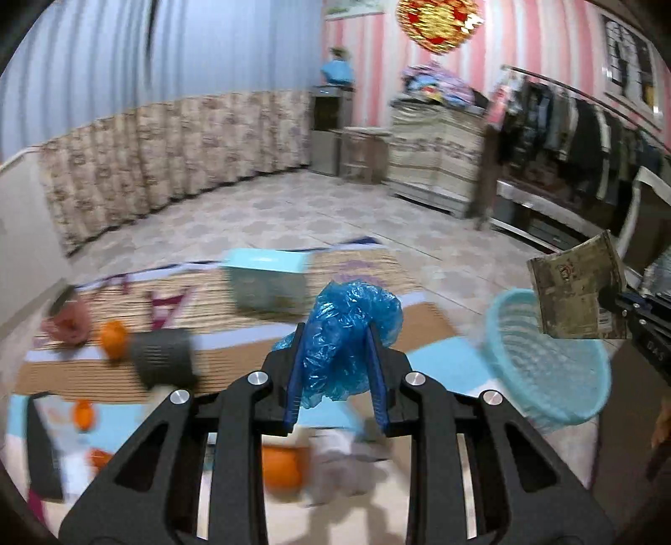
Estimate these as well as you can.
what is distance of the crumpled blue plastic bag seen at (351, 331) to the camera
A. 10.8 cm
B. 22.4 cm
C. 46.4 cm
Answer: A
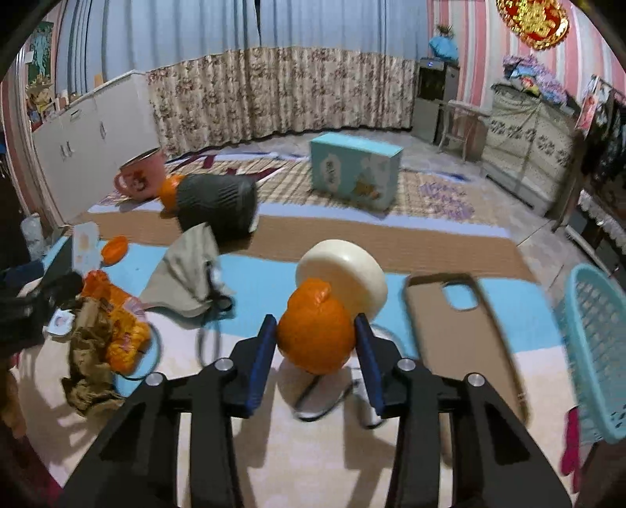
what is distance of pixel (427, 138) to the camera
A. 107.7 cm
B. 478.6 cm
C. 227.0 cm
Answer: C
